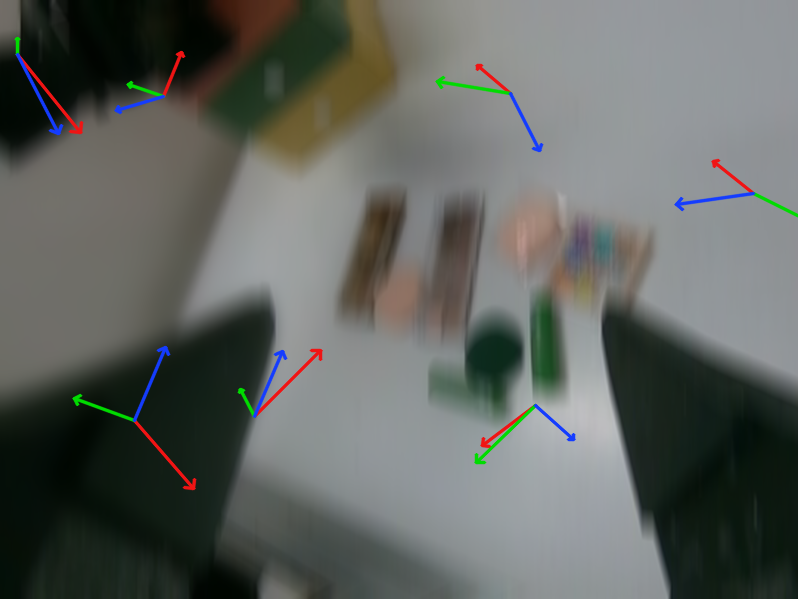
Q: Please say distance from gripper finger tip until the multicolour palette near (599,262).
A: about 30.8cm
